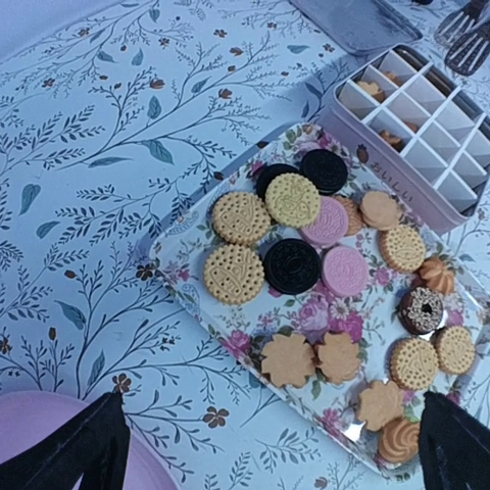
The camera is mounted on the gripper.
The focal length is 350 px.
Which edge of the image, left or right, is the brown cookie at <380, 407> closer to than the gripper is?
Right
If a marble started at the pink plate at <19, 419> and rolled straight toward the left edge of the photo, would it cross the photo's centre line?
No
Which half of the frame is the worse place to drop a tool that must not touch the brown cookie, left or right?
Right
